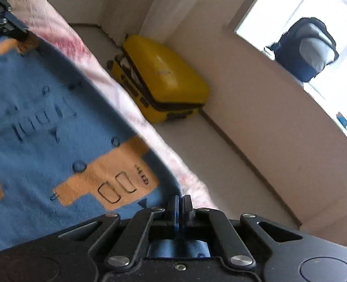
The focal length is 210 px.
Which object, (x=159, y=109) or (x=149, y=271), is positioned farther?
(x=159, y=109)

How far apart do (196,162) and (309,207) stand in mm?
792

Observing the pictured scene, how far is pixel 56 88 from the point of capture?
0.572 ft

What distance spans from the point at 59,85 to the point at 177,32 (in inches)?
58.06

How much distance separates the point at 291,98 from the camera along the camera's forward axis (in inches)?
42.13

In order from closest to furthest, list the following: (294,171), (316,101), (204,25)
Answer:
(316,101)
(294,171)
(204,25)

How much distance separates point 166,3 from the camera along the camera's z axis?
4.267ft

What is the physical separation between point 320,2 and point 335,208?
1.745 meters

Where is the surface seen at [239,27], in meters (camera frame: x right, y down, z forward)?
(0.422, -0.752, 1.178)

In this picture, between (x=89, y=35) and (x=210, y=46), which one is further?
(x=89, y=35)

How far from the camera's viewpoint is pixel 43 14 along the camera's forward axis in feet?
0.829

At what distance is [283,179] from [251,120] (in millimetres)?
430

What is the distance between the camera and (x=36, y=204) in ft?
0.360

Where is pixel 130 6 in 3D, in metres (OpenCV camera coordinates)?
(-0.399, -1.214, 1.591)

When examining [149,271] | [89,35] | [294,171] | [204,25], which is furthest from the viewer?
[89,35]

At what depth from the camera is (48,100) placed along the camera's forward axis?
0.529ft

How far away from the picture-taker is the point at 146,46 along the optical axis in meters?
1.314

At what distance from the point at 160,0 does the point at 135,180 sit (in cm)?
164.0

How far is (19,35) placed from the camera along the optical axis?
18.6 cm

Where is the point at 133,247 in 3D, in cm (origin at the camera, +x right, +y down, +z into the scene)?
(-1.4, 3.5, 6.2)

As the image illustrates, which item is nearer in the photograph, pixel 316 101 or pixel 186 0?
pixel 316 101

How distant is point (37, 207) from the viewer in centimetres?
10.9

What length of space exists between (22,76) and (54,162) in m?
0.114
